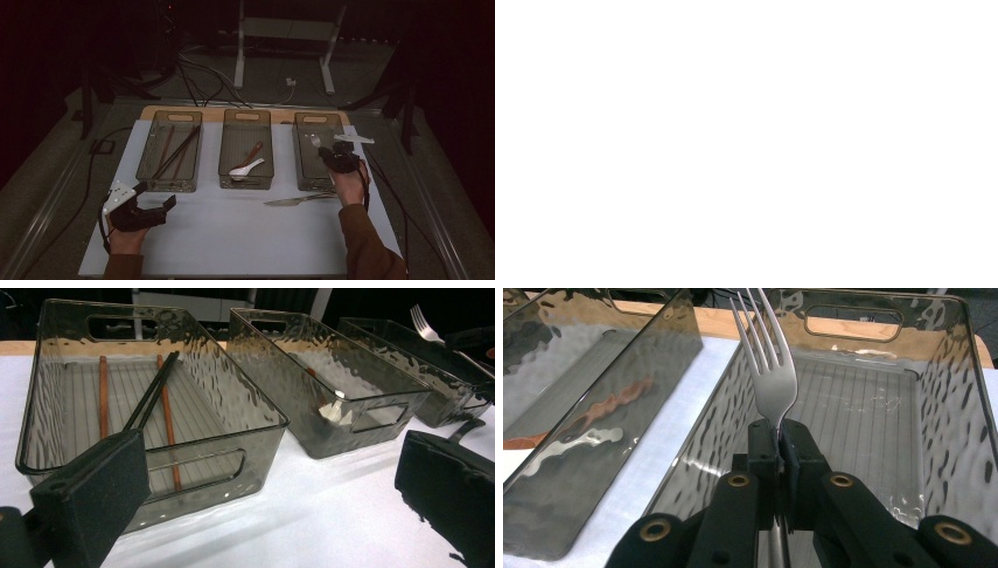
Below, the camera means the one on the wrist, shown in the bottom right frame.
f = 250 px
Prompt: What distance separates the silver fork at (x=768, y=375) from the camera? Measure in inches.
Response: 4.0 in.

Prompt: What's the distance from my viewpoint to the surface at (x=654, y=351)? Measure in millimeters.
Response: 225 mm.

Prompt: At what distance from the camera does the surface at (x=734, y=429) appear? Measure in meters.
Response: 0.211 m.

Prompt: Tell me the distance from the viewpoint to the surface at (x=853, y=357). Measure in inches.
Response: 10.4 in.

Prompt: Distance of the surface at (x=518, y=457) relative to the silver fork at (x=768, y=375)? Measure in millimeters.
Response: 236 mm.

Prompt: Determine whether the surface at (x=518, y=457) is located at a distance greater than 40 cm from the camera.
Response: No.

